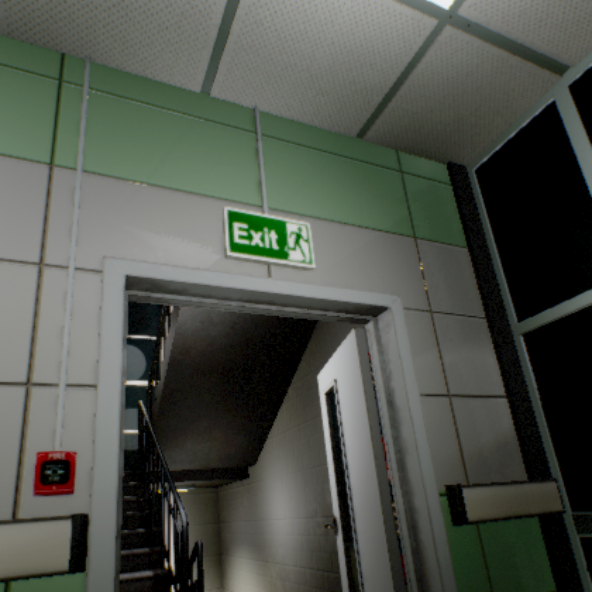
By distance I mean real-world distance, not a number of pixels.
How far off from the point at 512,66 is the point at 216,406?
4.16 metres

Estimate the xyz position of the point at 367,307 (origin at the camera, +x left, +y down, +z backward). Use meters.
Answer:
(-0.38, 0.08, -2.47)

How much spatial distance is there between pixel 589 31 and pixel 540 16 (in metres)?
0.33

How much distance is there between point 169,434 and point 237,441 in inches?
36.1

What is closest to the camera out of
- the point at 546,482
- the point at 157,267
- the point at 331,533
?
the point at 157,267

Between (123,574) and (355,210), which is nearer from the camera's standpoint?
(355,210)

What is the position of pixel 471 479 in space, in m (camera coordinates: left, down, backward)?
(-0.89, 0.95, -2.24)

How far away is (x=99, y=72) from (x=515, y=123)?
246cm

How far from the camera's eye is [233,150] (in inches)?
99.9

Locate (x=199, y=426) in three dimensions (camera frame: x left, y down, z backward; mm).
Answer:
(1187, 1612, -5304)

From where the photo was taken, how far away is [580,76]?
2755 mm

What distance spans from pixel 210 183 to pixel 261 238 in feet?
1.28

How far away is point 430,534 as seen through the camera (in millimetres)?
1989

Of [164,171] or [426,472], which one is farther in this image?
[164,171]

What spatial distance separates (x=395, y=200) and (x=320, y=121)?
2.16ft

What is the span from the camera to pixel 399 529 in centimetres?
218

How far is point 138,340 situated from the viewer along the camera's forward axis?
8.31m

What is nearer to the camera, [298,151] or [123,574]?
[298,151]

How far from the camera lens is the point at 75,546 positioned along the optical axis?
1.37m

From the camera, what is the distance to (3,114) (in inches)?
80.1

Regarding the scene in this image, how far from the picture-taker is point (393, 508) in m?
2.23

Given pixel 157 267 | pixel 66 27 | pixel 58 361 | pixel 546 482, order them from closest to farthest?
pixel 58 361, pixel 157 267, pixel 66 27, pixel 546 482

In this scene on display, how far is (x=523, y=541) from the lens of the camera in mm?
2208
